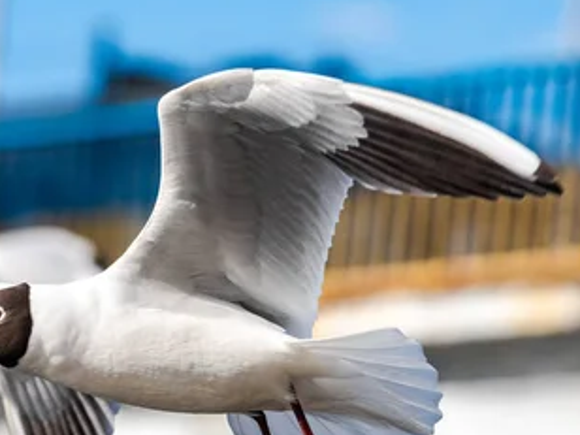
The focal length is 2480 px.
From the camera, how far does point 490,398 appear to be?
11027 mm

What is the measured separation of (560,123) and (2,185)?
154 inches

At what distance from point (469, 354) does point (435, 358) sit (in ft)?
0.52

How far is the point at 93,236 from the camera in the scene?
13.2m

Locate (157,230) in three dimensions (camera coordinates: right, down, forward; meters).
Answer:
(-0.21, 0.02, 3.84)

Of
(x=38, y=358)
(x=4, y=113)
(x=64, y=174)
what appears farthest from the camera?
(x=4, y=113)

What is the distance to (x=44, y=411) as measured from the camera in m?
4.46

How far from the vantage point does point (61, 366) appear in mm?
3355

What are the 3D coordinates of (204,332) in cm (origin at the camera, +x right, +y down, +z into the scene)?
(-12, 17, 359)

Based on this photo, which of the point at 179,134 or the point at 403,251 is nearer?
the point at 179,134

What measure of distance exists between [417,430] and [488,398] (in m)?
7.43

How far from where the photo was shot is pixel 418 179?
3632 mm

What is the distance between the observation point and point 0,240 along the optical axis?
584cm

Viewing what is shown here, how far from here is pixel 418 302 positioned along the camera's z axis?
1105 centimetres

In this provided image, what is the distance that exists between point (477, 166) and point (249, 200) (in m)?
0.65

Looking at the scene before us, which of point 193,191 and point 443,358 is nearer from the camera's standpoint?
point 193,191

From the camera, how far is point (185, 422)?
11958 millimetres

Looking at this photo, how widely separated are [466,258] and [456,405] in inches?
26.0

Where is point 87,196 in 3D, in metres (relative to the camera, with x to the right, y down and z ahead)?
(-1.07, -0.11, 13.13)

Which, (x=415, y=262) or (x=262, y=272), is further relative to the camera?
(x=415, y=262)

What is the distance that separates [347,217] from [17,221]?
98.7 inches

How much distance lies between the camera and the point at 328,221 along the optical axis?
13.5ft

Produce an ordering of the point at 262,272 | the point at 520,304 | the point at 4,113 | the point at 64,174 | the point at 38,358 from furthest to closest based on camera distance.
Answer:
1. the point at 4,113
2. the point at 64,174
3. the point at 520,304
4. the point at 262,272
5. the point at 38,358
